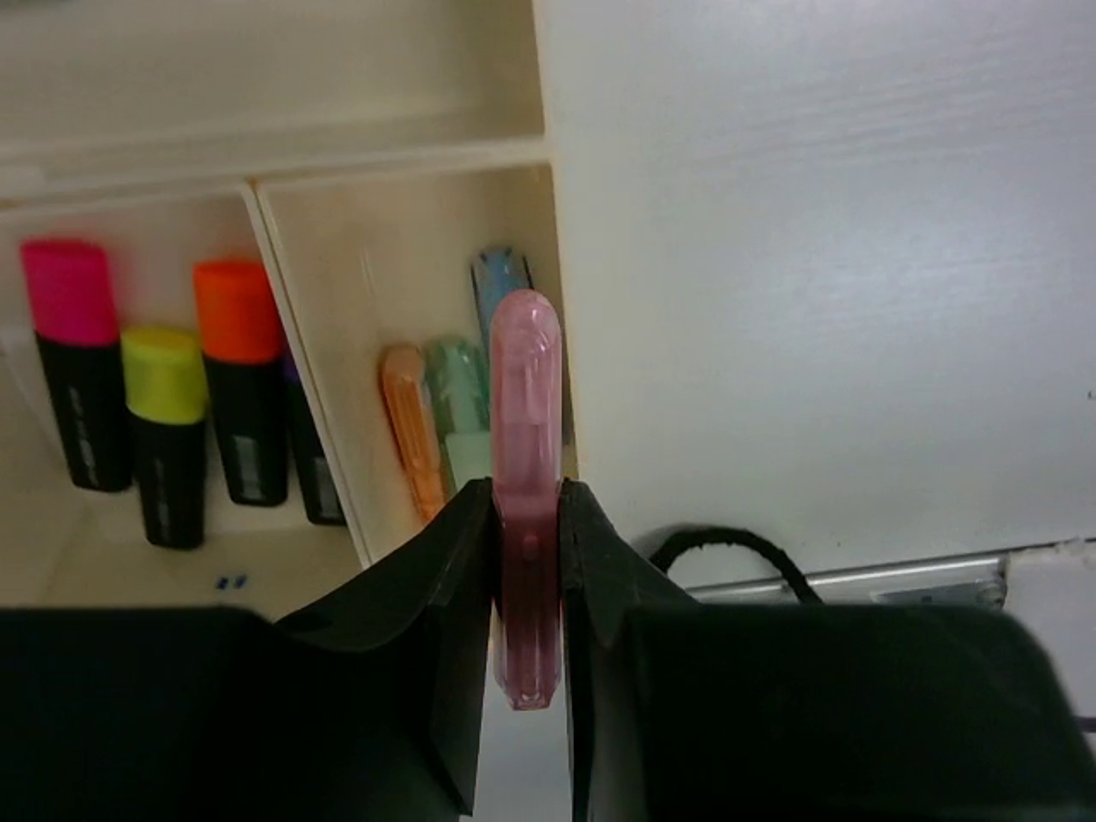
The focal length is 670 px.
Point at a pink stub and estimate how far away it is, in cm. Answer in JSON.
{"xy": [71, 291], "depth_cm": 22.7}
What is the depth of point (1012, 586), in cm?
32.9
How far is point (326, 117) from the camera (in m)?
0.217
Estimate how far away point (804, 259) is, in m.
0.249
